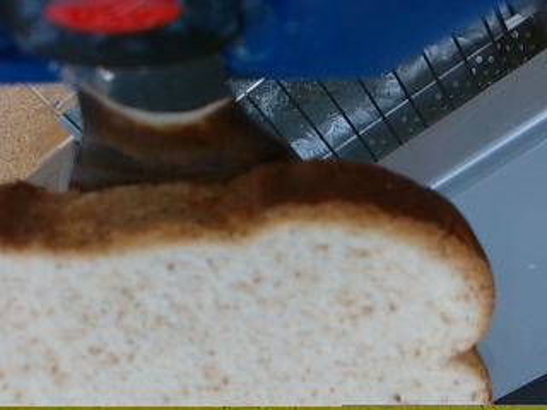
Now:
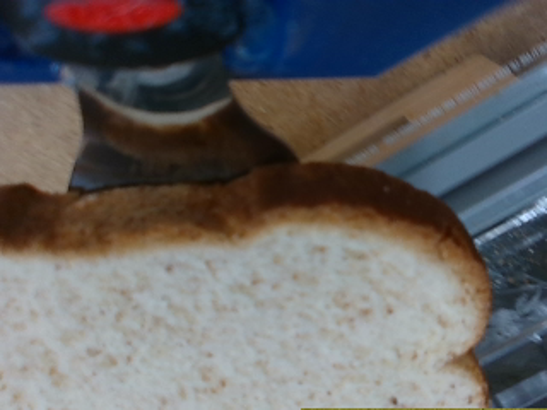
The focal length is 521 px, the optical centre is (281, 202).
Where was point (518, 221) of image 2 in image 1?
out of view
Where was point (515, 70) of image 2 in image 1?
out of view
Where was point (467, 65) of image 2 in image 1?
out of view
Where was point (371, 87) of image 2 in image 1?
out of view
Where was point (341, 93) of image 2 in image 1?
out of view
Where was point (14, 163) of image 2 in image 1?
out of view
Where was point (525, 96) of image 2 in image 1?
out of view
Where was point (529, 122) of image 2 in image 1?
out of view
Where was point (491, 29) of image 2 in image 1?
out of view
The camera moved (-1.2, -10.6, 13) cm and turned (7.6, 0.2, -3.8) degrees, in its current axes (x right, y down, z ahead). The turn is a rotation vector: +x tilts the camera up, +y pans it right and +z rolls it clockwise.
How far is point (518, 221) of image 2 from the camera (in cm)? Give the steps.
Same point in image 1: out of view, so can't triangulate
Depth by eye ≈ 18.3 cm
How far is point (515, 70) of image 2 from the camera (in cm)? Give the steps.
Same point in image 1: out of view, so can't triangulate
Depth by eye ≈ 17.5 cm
